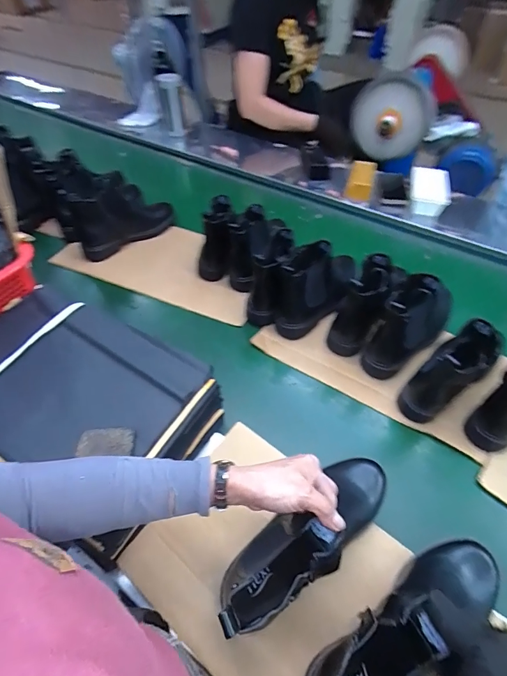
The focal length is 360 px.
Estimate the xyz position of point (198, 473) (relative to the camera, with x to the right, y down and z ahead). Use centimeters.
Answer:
(-5.4, 13.3, 35.6)

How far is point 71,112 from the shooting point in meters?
1.593

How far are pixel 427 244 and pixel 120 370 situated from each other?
0.818 m

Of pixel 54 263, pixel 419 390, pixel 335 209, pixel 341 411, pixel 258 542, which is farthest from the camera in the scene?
pixel 335 209

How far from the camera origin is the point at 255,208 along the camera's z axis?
2.630 ft

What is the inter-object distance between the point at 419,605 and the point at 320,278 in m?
0.511

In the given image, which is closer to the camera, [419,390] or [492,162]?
[419,390]

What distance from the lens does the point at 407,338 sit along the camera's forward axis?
0.626m

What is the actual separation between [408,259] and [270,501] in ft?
2.678

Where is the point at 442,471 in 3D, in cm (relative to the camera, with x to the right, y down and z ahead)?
(30.4, 21.4, 58.0)

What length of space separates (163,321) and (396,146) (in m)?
1.112

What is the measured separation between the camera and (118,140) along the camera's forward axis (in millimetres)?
1400

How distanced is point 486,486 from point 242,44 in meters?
1.377

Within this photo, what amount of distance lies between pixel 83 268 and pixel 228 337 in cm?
41.1

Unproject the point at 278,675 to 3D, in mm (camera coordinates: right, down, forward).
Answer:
(27, 376, 403)

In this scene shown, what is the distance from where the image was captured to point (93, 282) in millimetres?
861

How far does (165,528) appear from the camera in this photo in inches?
19.18

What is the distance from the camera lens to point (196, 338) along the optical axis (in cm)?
76.7

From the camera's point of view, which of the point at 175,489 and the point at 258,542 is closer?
the point at 175,489

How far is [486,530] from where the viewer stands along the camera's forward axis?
21.10 inches

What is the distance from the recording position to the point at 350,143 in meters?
1.311

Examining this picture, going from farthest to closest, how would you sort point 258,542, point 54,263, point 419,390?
point 54,263 > point 419,390 > point 258,542

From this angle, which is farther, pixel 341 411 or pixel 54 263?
pixel 54 263
